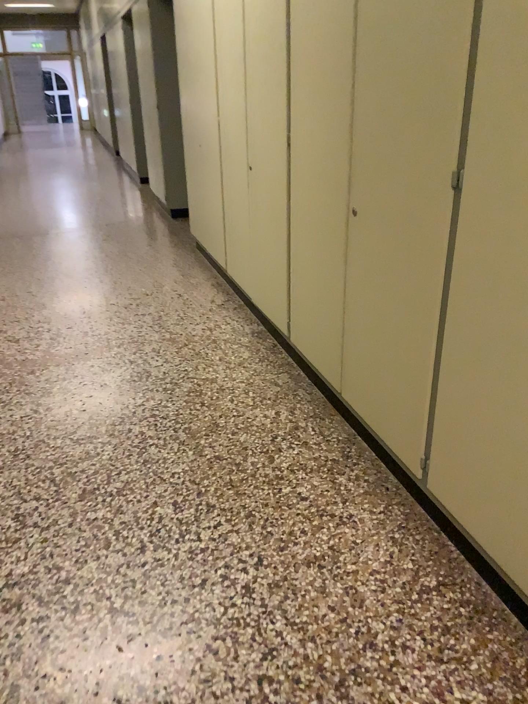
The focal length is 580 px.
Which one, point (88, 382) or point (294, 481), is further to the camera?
point (88, 382)

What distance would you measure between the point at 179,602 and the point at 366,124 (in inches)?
65.3

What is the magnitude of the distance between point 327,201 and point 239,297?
1.77 m

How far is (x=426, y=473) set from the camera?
1953 millimetres

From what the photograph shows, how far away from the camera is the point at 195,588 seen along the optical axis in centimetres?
178

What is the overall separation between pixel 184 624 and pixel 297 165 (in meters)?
1.91

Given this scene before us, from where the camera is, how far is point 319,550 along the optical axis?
1.91 metres

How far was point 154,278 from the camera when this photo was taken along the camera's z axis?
452 centimetres

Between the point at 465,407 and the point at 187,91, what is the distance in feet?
13.0

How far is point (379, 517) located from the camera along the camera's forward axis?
2.04 metres

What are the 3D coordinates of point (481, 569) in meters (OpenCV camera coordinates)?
(0.65, 0.67, 1.74)

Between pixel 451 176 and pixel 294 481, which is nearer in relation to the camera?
pixel 451 176

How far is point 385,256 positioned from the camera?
199cm

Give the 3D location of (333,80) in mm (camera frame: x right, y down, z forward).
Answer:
(265, -1004, 2213)

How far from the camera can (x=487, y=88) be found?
140cm

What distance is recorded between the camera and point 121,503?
2154mm

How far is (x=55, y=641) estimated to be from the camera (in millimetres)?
1630

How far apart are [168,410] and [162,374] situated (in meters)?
0.38

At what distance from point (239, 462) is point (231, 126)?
2.15 m

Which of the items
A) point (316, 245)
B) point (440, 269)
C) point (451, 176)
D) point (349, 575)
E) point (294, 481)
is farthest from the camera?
point (316, 245)

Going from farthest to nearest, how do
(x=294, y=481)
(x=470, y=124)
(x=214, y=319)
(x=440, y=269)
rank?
(x=214, y=319) > (x=294, y=481) > (x=440, y=269) > (x=470, y=124)

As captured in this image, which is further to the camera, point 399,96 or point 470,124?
point 399,96

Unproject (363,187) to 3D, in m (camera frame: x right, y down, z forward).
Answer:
(0.36, -0.56, 2.07)
